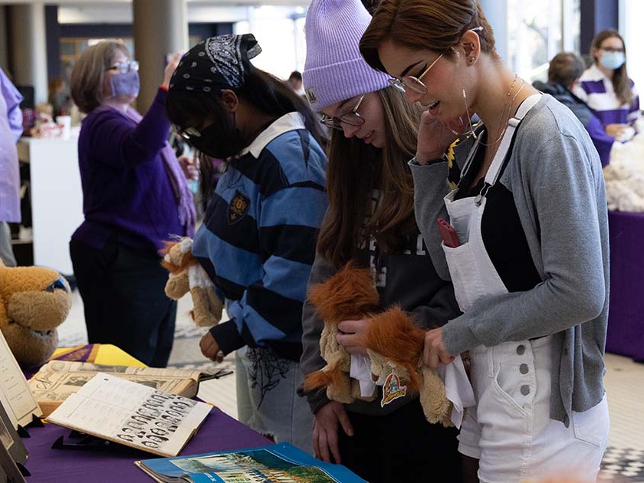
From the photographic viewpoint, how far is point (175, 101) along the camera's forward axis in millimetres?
2049

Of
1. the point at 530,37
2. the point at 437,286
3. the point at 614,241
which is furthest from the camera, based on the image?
the point at 530,37

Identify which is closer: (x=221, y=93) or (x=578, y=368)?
(x=578, y=368)

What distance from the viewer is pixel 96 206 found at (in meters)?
3.11

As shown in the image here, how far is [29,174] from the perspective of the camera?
7.14m

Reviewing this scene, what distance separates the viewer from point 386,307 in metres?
1.68

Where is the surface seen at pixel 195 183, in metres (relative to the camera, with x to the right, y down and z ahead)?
(-0.66, -0.30, 4.72)

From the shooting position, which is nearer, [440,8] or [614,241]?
[440,8]

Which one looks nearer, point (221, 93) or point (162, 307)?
point (221, 93)

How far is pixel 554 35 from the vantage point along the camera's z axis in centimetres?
1146

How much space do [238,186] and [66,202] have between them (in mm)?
4998

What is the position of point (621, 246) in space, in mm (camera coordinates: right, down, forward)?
(1557, 26, 4795)

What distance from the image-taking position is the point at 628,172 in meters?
4.82

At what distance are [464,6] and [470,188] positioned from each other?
0.29 m

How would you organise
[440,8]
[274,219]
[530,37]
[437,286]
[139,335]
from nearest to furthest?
[440,8], [437,286], [274,219], [139,335], [530,37]

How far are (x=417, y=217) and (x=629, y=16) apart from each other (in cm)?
873

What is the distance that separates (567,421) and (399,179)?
54 centimetres

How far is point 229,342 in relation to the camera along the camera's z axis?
6.66 ft

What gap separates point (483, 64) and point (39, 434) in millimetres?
1061

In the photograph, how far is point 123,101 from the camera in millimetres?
3295

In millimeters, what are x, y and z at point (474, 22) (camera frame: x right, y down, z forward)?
(230, -330, 1382)

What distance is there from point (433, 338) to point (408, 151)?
0.42 m

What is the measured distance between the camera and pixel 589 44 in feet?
31.5
